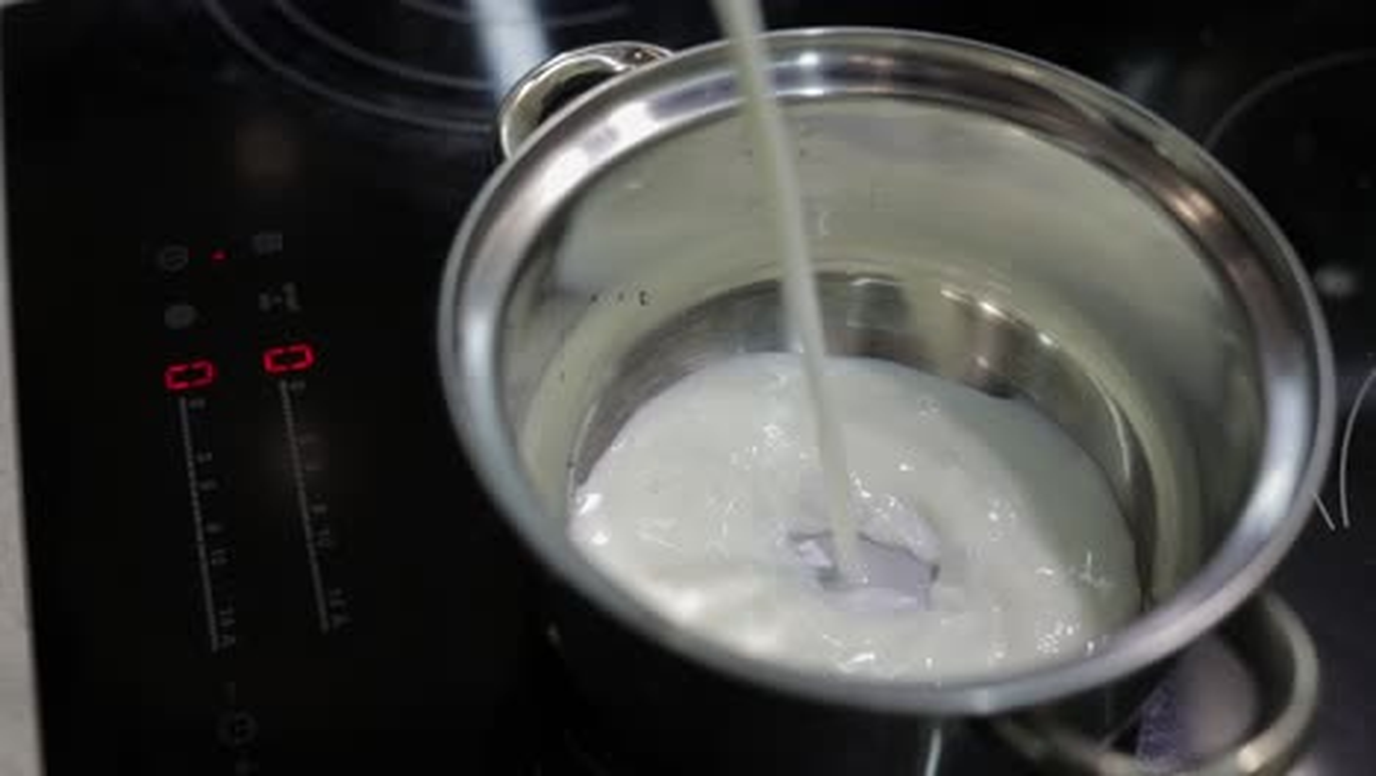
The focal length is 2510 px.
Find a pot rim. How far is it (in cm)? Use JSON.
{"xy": [1021, 689], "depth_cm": 52.1}
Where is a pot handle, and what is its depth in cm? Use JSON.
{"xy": [563, 86], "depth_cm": 65.3}
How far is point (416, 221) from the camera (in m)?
0.717
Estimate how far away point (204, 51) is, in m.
0.757
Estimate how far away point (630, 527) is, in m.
0.660
